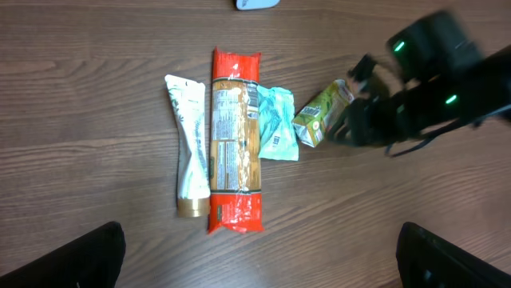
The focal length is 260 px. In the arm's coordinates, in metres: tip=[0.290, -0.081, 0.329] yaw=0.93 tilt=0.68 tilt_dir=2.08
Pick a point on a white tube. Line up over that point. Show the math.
White tube: at (187, 91)
Where the gripper would land: (190, 197)
Offset right in the image ≈ -0.013 m
Offset up in the image ≈ 0.159 m
Image right, in the arm's axes = (cos(yaw), sin(yaw)) = (cos(0.93), sin(0.93)) = (0.598, 0.802)
Image up, in the arm's axes = (-sin(yaw), cos(yaw)) = (-0.802, 0.598)
Move = offset right · image right + offset up · image up = -0.013 · (0.598, 0.802) + 0.159 · (-0.802, 0.598) = (-0.135, 0.085) m
Target = tip + move = (0.290, -0.081) + (-0.135, 0.085) = (0.155, 0.004) m
Distance to move = √((-0.135)² + 0.085²) = 0.160 m
Lined up before the move (within 0.02 m)? 0.160 ≥ 0.02, so no
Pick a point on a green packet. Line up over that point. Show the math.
Green packet: at (314, 120)
Where the gripper would land: (190, 197)
Offset right in the image ≈ 0.203 m
Offset up in the image ≈ 0.130 m
Image right, in the arm's axes = (cos(yaw), sin(yaw)) = (cos(0.93), sin(0.93)) = (0.598, 0.802)
Image up, in the arm's axes = (-sin(yaw), cos(yaw)) = (-0.802, 0.598)
Move = offset right · image right + offset up · image up = 0.203 · (0.598, 0.802) + 0.130 · (-0.802, 0.598) = (0.017, 0.241) m
Target = tip + move = (0.290, -0.081) + (0.017, 0.241) = (0.307, 0.160) m
Distance to move = √(0.017² + 0.241²) = 0.242 m
Lined up before the move (within 0.02 m)? 0.242 ≥ 0.02, so no
